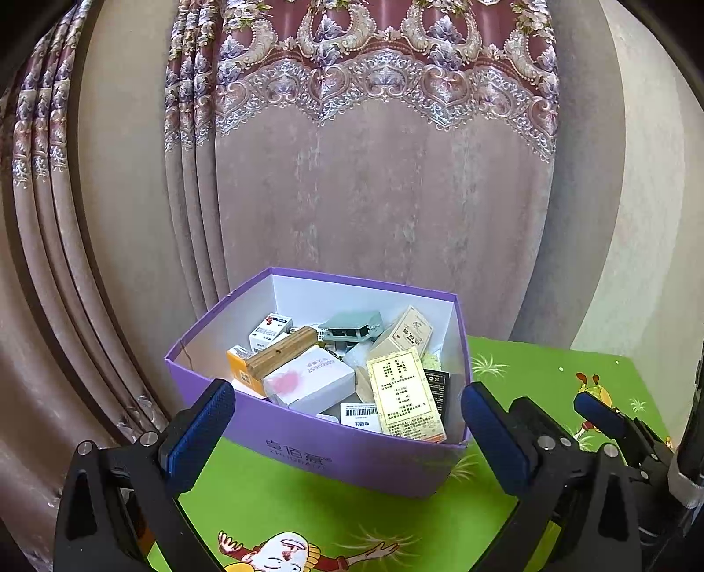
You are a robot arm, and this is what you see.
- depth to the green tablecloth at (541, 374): 37.5 centimetres
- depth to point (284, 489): 24.4 centimetres
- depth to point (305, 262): 70.8 centimetres
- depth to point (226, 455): 27.2 centimetres
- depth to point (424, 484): 20.9 centimetres
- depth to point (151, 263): 64.0 centimetres
